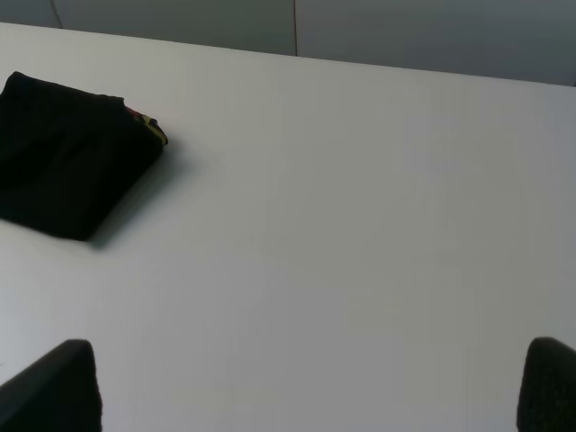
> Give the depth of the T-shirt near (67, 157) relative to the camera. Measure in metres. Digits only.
0.522
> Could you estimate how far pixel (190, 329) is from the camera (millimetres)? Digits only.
431
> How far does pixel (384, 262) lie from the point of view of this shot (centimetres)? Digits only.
46.6
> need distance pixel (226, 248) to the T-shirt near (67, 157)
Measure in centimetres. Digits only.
18.1
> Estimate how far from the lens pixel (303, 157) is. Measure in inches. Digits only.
22.1
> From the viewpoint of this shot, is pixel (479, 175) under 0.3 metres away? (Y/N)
N
